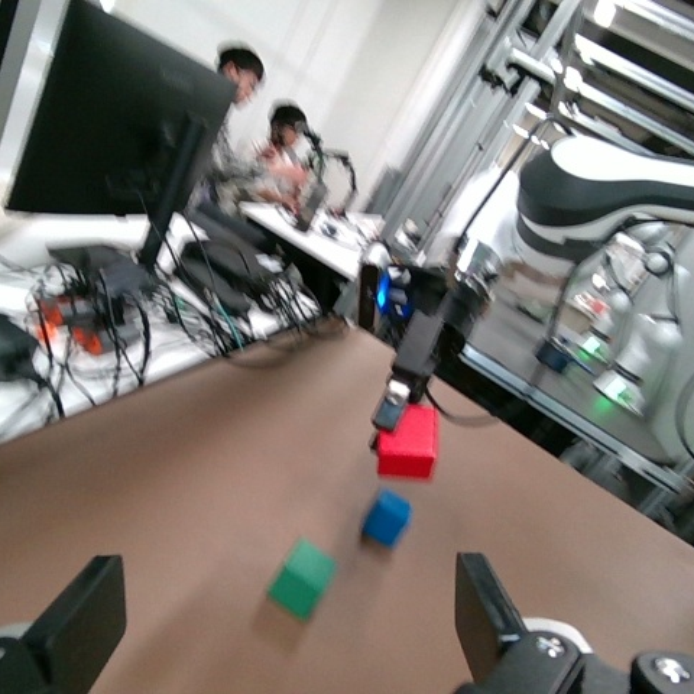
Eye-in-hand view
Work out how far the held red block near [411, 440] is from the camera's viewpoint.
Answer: Close to 57.1 centimetres.
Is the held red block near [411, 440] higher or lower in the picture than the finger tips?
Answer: The held red block near [411, 440] is higher in the picture.
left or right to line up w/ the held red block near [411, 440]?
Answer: Right, judging by the image.
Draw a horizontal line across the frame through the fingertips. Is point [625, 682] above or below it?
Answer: Point [625, 682] appears below the fingertips in the frame.
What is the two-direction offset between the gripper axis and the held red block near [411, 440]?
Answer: It's 9.5 centimetres right and 6.2 centimetres down in the gripper's frame.
